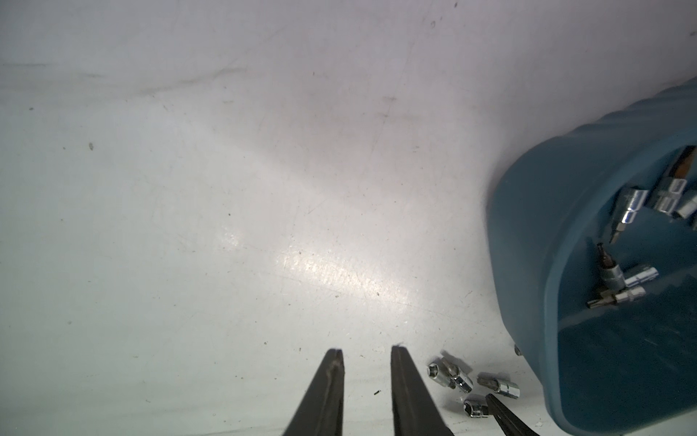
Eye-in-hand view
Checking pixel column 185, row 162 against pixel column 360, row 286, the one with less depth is pixel column 185, row 162.
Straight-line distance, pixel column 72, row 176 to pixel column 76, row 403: 16.5 cm.
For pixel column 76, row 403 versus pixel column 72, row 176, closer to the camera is pixel column 72, row 176.
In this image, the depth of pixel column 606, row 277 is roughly 16.5 cm.
